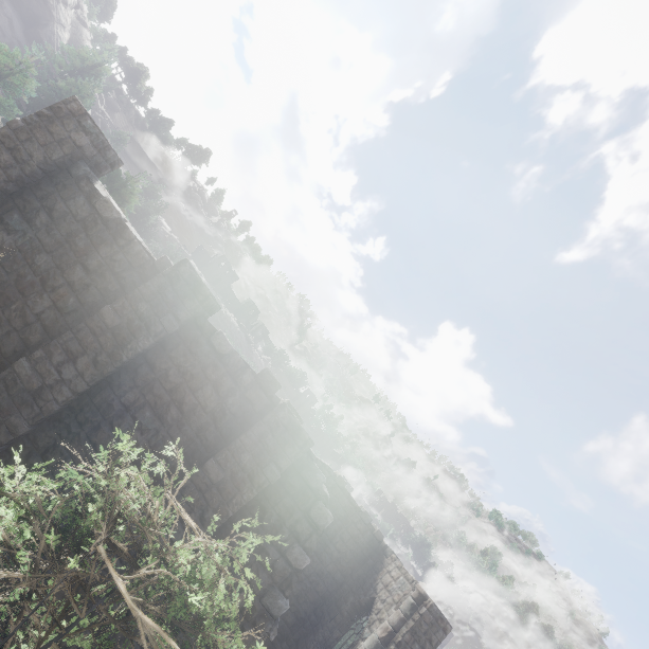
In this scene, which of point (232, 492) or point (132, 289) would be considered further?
point (132, 289)

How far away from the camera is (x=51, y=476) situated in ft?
24.7

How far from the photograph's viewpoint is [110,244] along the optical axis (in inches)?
332

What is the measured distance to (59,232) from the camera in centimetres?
825

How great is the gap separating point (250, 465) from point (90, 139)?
348 inches

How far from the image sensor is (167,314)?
26.3ft

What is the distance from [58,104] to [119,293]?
491cm

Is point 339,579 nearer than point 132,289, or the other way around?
point 132,289

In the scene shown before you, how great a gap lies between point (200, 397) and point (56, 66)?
53.9 metres

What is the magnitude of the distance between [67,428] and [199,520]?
3652mm

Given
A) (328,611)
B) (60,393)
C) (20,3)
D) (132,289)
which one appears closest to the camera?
(60,393)

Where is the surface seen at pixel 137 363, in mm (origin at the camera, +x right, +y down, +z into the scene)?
(-4514, 933, 8144)

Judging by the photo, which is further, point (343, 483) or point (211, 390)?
point (343, 483)

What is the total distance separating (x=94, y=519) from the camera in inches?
92.9

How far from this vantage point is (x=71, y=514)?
2.41 meters

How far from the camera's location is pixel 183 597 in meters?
2.44

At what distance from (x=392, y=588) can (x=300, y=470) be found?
11048 mm

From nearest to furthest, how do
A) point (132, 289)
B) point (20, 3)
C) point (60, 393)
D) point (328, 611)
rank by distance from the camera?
point (60, 393), point (132, 289), point (328, 611), point (20, 3)

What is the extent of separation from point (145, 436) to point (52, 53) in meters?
54.4

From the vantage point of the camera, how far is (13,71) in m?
22.0

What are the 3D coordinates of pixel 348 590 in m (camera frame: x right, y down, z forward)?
(1.15, 13.03, 16.73)

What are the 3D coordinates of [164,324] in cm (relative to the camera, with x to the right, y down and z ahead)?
(-378, -1, 798)

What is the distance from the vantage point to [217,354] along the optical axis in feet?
27.8
